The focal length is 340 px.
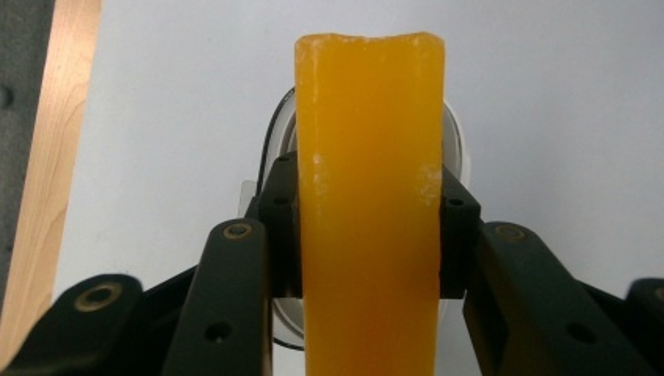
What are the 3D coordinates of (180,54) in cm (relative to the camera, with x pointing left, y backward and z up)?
(9.9, -22.1, 8.8)

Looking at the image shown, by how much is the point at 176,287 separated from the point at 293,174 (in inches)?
1.76

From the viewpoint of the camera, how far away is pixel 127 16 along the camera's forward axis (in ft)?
0.75

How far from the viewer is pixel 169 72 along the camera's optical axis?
222mm

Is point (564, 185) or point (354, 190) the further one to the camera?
point (564, 185)

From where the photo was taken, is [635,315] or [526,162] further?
[526,162]

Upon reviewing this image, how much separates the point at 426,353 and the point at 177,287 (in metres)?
0.06

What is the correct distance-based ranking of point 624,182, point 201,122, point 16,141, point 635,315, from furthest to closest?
point 16,141, point 201,122, point 624,182, point 635,315

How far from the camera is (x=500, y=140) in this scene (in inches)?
7.25

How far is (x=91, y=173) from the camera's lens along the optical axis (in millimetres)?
231

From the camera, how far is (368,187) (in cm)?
7.7

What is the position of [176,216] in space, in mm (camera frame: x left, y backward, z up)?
(101, -219, -19)

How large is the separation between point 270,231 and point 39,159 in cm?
28.1

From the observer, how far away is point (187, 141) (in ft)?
0.72

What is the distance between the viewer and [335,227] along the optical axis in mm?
77

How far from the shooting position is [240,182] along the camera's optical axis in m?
0.21

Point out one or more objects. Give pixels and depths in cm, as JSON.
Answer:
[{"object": "orange sponge", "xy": [371, 195], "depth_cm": 7.7}]

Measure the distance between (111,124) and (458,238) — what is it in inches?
9.39
